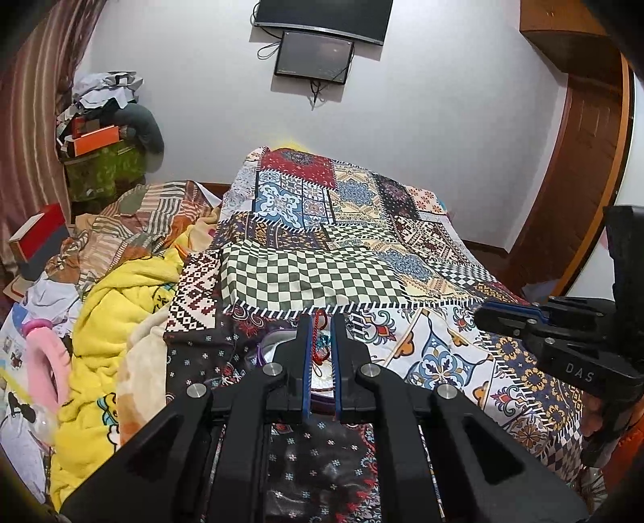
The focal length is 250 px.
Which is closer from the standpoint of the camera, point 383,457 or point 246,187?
point 383,457

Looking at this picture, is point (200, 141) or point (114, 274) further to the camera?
point (200, 141)

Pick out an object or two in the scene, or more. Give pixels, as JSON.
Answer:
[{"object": "red bracelet", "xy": [319, 342]}]

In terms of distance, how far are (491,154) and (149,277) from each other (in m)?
2.094

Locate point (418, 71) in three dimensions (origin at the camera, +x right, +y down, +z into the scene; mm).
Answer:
(589, -1156, 1095)

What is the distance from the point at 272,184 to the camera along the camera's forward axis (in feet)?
1.979

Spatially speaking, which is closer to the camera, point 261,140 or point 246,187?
point 246,187

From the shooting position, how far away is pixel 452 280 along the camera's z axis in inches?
18.60

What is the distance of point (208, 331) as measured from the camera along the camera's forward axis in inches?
9.49

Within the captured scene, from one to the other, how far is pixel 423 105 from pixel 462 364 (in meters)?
1.539

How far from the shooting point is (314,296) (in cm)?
31.4

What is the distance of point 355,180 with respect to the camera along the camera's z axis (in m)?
0.782

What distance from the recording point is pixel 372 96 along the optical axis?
47.47 inches

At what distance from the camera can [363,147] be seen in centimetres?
141.1

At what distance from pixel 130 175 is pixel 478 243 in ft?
9.064

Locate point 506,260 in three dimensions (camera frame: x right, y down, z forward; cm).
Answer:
(175.4, -0.7, 188.0)

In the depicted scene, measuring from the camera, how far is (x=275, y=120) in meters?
1.267

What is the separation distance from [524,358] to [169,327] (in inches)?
18.55
